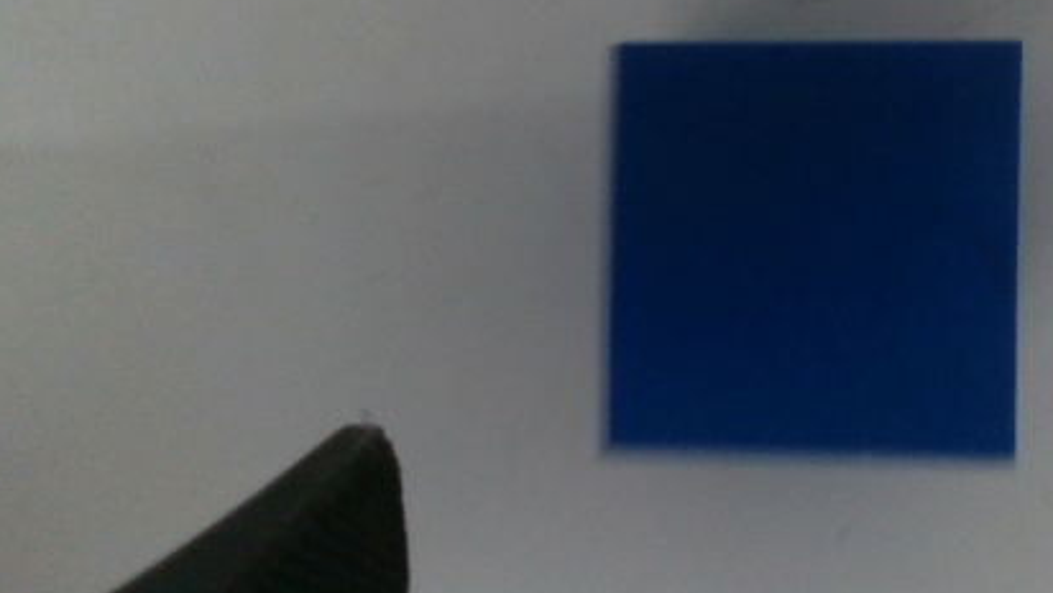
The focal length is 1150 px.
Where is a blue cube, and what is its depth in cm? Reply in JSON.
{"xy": [816, 213], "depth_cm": 14.9}
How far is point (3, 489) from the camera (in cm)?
21.0
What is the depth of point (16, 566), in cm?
21.0
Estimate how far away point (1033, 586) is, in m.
0.195
